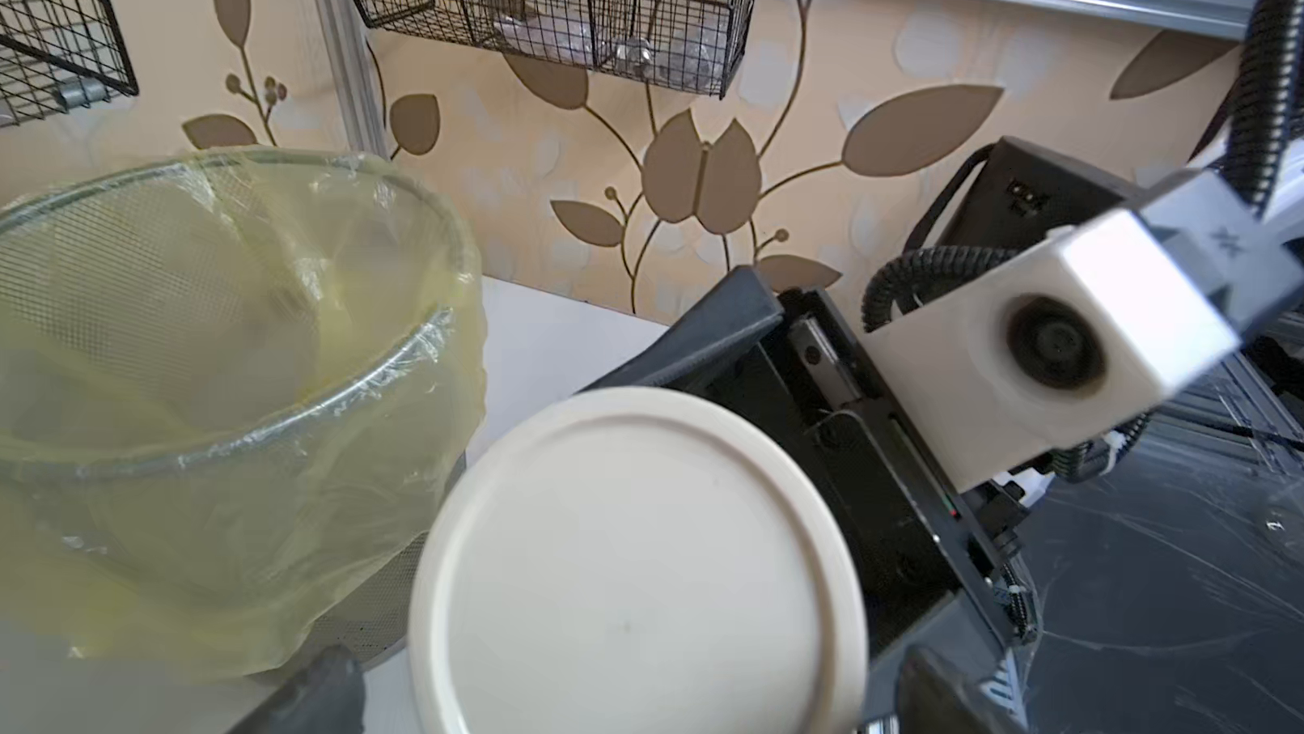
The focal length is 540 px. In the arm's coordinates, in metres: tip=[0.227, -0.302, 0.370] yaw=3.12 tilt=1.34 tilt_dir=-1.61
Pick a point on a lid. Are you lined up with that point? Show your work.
Lid: at (636, 614)
Going straight down, the gripper lands at: (630, 675)
Error right in the image ≈ 0.000 m
Error up in the image ≈ 0.007 m
Image right, in the arm's axes = (cos(yaw), sin(yaw)) = (cos(3.12), sin(3.12)) = (-1.000, 0.022)
Image up, in the arm's axes = (-sin(yaw), cos(yaw)) = (-0.022, -1.000)
Move = error right × image right + error up × image up = 0.000 × (-1.000, 0.022) + 0.007 × (-0.022, -1.000) = (0.000, -0.007) m
New position = tip + move = (0.227, -0.302) + (0.000, -0.007) = (0.227, -0.309) m
Length of the move = √(0.000² + (-0.007)²) = 0.007 m
Lined up (within 0.02 m)? 0.007 < 0.02, so yes
